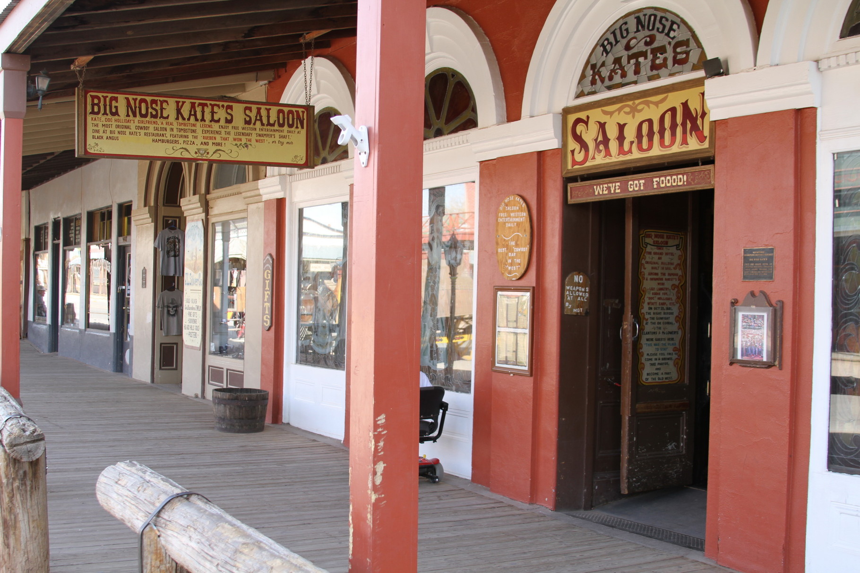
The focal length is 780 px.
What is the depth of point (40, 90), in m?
7.043
